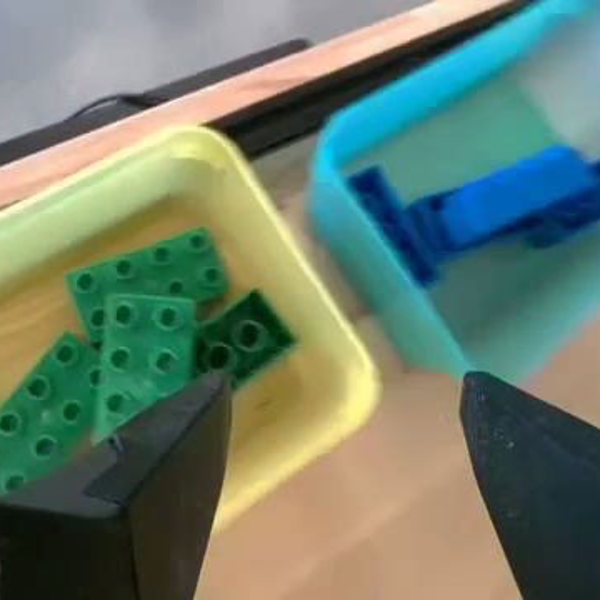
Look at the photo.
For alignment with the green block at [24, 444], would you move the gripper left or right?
Left
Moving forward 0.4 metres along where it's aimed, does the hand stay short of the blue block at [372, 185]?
No
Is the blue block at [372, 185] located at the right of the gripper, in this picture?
Yes
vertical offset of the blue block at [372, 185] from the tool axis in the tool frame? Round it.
Up by 2 centimetres
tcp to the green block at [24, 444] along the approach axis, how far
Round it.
Approx. 7 centimetres
